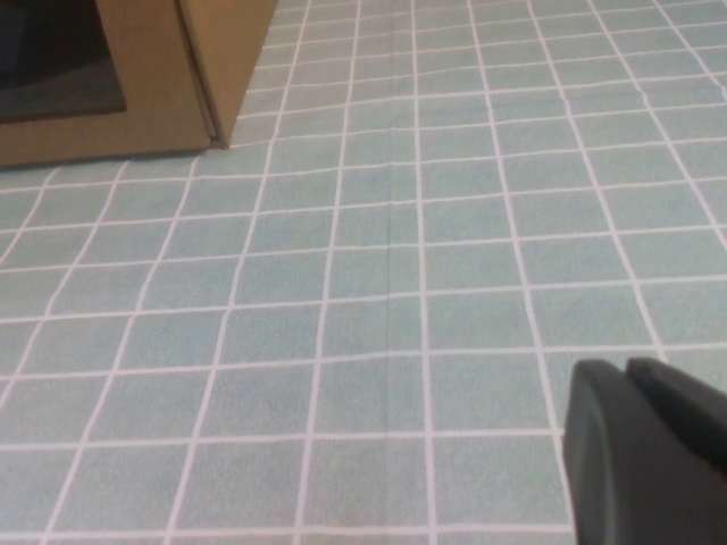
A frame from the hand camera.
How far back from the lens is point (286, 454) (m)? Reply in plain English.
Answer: From the viewpoint of this photo, point (286, 454) is 0.272 metres away.
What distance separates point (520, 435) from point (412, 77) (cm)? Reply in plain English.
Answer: Going straight from point (520, 435) to point (412, 77) covers 32.6 centimetres.
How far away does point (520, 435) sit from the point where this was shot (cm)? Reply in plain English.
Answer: The distance from the camera to point (520, 435) is 26.6 centimetres.
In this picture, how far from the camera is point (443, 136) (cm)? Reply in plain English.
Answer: The range from the camera to point (443, 136) is 44.4 centimetres.
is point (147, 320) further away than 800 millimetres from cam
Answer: nope
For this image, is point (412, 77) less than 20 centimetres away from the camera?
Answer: nope
